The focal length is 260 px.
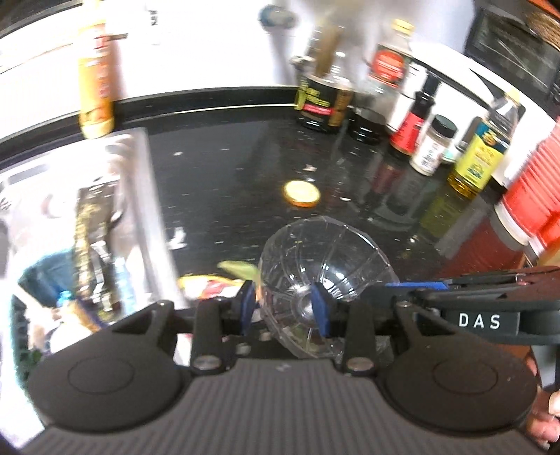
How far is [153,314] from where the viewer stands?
0.271 ft

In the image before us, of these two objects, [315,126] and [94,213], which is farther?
[315,126]

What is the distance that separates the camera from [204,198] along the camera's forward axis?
30.1 cm

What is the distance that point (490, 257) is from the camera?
0.35 m

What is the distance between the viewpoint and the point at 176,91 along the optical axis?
41.0cm

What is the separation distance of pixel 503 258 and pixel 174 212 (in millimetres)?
552

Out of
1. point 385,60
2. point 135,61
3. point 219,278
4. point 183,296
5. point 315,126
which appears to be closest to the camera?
point 183,296

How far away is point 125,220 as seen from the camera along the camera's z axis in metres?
0.27

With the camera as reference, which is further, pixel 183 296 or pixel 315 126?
pixel 315 126

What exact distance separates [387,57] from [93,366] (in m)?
0.51

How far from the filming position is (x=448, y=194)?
17.45 inches

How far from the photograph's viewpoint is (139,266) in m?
0.23

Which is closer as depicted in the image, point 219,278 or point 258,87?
point 219,278

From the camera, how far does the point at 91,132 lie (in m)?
0.32

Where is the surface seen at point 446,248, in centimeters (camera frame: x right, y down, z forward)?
(24.9, 3.8, 33.6)

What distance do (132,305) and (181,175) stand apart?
18.0cm

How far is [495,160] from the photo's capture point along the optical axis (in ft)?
1.22

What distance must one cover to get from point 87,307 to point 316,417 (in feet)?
0.81

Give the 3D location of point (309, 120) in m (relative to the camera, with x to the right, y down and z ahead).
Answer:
(0.051, -0.192, 0.461)

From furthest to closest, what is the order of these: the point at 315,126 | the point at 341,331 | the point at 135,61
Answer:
the point at 315,126
the point at 135,61
the point at 341,331

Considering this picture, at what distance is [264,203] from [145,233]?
144 millimetres

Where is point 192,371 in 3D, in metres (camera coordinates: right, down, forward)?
(-0.023, 0.038, 0.056)

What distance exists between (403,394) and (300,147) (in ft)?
1.35
